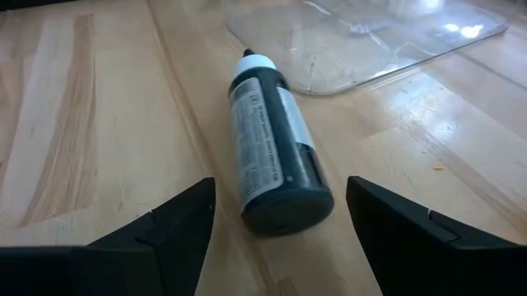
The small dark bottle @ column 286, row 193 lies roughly 1 in from the fingertips.
